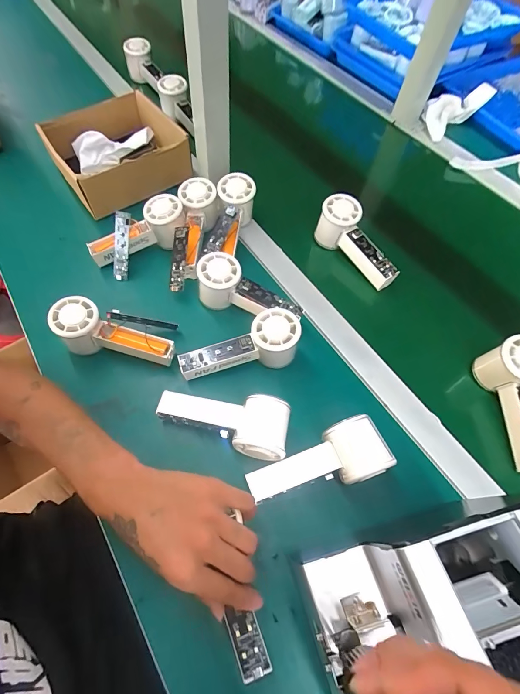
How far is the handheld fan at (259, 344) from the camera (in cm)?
40.9
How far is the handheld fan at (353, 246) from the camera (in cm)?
48.3
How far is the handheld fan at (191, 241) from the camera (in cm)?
48.1
